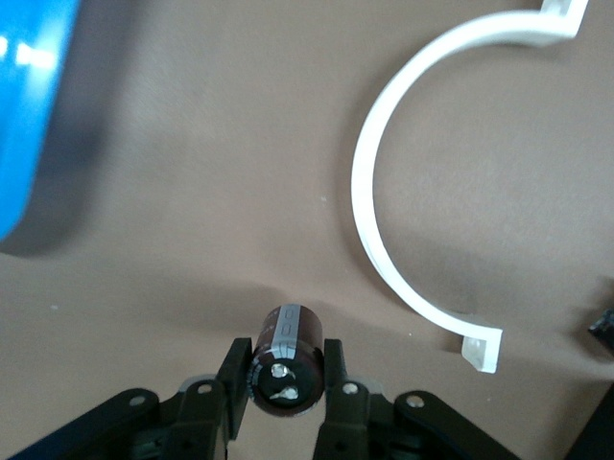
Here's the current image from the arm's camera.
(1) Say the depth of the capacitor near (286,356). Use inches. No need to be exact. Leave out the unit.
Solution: 5
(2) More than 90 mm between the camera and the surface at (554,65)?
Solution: Yes.
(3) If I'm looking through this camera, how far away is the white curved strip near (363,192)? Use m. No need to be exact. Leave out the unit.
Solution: 0.18
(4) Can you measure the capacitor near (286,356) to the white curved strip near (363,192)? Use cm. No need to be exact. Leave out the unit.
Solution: 9
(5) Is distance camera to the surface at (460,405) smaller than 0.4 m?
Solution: Yes.
